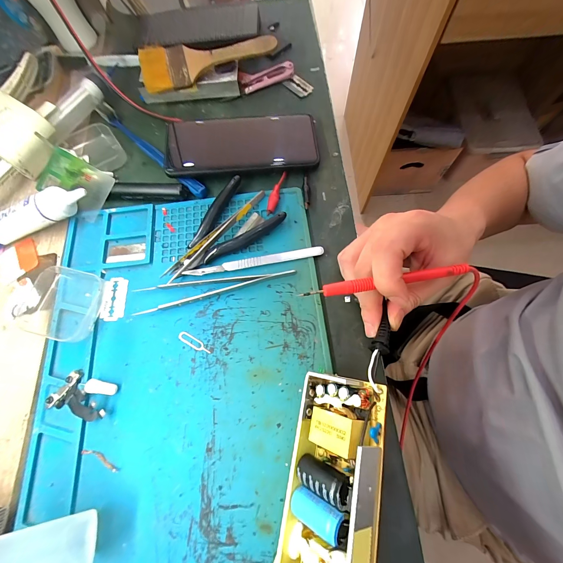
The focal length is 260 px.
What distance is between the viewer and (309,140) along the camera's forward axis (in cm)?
29.5

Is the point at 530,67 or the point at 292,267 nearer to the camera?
the point at 292,267

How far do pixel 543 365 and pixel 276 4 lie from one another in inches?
23.79

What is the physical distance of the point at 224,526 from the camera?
0.190m

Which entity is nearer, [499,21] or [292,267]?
[292,267]

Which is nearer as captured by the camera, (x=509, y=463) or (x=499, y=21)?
(x=509, y=463)

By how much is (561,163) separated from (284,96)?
1.040 feet

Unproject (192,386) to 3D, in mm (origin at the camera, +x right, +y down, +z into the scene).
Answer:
(-76, 90, 223)

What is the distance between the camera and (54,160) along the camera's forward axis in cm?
28.6

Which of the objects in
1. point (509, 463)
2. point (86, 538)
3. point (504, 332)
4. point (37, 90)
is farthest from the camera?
point (37, 90)

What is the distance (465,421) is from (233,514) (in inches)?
10.62

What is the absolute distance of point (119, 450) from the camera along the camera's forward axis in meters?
0.209

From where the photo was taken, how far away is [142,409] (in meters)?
0.219

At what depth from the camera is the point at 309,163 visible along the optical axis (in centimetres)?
28.0

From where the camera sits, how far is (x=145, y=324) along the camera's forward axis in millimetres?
242

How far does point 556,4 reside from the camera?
0.495 meters

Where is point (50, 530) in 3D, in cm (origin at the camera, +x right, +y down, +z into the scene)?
(-15.2, 16.4, 17.1)

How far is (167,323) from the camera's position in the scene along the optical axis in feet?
0.793

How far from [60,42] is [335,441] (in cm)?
60.0

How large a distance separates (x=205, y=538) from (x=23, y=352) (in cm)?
23.0

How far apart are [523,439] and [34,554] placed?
0.386 m

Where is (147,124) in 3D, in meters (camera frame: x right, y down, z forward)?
(-0.169, -0.198, 0.328)

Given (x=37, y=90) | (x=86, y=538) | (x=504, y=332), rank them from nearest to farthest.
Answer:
(x=86, y=538), (x=504, y=332), (x=37, y=90)
